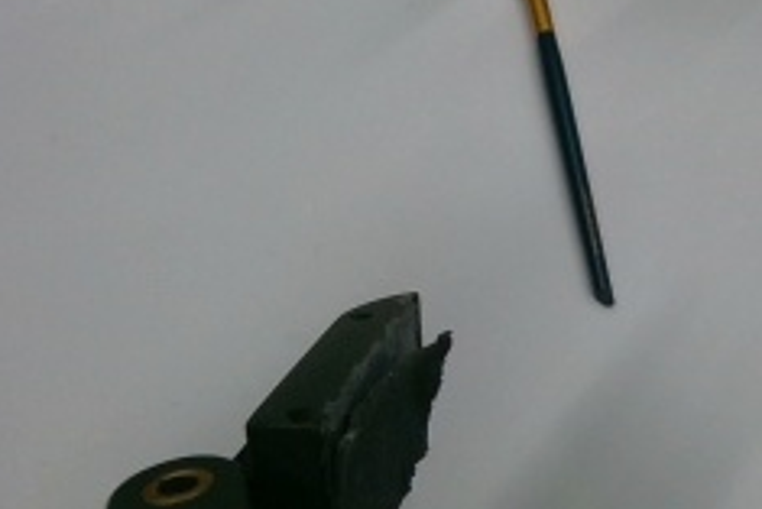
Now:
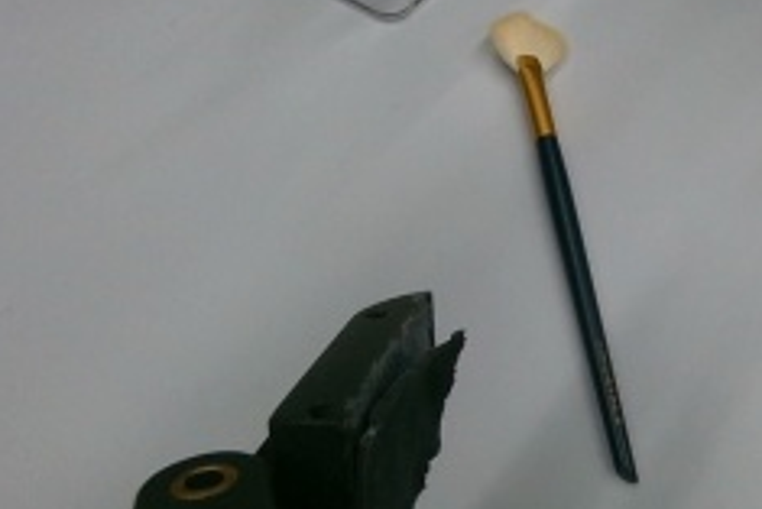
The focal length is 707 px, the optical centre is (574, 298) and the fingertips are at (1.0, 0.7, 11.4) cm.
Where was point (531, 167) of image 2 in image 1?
[532, 62]
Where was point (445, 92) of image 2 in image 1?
out of view
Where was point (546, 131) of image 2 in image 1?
[545, 27]
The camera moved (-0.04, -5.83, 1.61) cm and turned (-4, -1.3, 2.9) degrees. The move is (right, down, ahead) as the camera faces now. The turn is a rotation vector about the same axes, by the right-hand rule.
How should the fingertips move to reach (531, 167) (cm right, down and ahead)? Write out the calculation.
Match in image 1: (532, 62)
Lens distortion: small
Without the rotation = (532, 62) rotated by (4, 1.3, -2.9) degrees = (534, 8)
Parallax in y = 8 - 167 = -159 px
Pixels from centre = 8 - 298 = -290 px
Depth = (focal length * move down - pixels from centre * move ahead) / parallax = (707 * (-5.83) - (-290) * 1.61) / (-159) = (-4121.81 - (-466.9)) / (-159) = -3654.91 / (-159) = 23.0 cm
Right of the camera = (x - centre x) * depth / focal length = (531 - 574) * 23.0 / 707 = -1.4 cm
Down from the camera = (y - centre y) * depth / focal length = (167 - 298) * 23.0 / 707 = -4.3 cm
From the fingertips = (right, down, depth) - fingertips = (-1.4, -4.3, 23.0) - (1.0, 0.7, 11.4) = (-2.4, -5.0, 11.6) cm
Would the fingertips close on that exact spot? no
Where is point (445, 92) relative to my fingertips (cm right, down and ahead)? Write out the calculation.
Match in image 1: out of view, so can't triangulate
Depth ~ 24.0 cm
Right of the camera = (x - centre x) * depth / focal length = (445 - 574) * 24.0 / 707 = -4.4 cm
Down from the camera = (y - centre y) * depth / focal length = (92 - 298) * 24.0 / 707 = -7.0 cm
From the fingertips = (right, down, depth) - fingertips = (-4.4, -7.0, 24.0) - (1.0, 0.7, 11.4) = (-5.4, -7.7, 12.6) cm
Would the fingertips close on that exact spot? no
